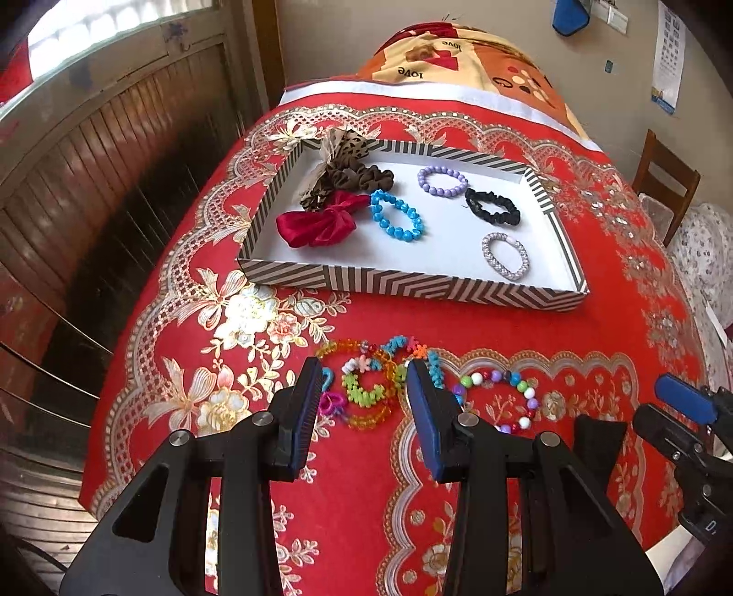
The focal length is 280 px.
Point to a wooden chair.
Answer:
[664, 179]

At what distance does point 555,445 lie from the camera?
61 millimetres

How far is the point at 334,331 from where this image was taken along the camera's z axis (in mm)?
231

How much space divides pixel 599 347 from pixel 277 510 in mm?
331

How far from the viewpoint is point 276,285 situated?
25.5cm

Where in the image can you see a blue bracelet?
(396, 216)

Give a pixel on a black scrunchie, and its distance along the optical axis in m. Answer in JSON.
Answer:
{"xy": [493, 209], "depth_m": 0.313}

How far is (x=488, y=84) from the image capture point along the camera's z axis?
418mm

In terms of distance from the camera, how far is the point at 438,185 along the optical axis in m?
0.334

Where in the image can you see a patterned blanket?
(458, 51)

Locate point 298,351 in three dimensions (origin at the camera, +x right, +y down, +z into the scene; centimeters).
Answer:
(-5.2, 4.1, 22.2)

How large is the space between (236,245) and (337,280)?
0.136 meters

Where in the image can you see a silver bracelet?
(504,257)

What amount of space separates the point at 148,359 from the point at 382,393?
22.4 centimetres

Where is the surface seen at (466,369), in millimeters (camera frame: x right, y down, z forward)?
(83, 55, 212)

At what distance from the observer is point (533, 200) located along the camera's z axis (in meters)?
0.311

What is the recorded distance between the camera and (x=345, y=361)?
0.708 ft

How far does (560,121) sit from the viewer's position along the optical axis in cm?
40.5

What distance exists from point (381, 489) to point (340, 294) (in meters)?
0.165

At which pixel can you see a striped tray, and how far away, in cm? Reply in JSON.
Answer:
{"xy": [412, 287], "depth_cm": 22.8}

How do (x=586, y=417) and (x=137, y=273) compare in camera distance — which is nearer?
(x=586, y=417)

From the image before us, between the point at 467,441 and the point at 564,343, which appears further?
the point at 564,343

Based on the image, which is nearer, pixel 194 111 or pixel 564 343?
pixel 564 343
